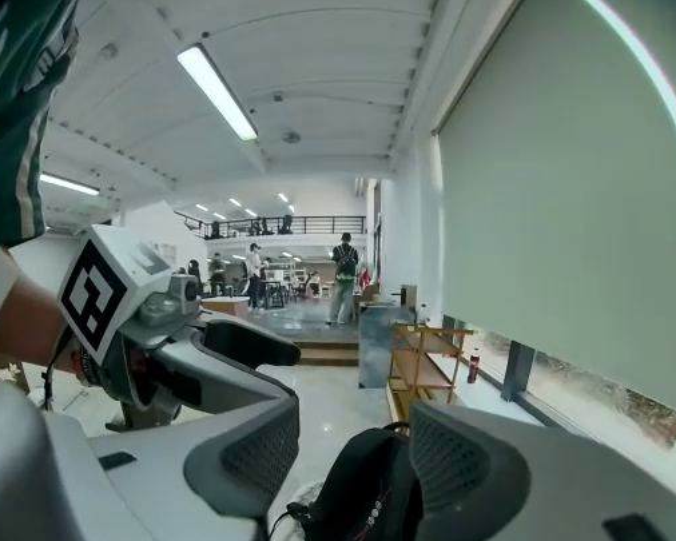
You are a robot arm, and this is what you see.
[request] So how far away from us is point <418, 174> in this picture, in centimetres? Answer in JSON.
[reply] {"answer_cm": 206.5}
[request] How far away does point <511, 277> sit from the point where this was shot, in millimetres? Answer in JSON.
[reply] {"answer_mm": 969}
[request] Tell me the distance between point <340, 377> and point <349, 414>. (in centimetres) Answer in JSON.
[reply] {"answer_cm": 74.1}
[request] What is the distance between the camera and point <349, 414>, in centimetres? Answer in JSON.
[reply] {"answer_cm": 156.1}
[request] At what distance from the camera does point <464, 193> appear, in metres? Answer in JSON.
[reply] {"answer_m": 1.543}
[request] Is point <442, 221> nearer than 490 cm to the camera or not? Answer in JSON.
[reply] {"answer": true}
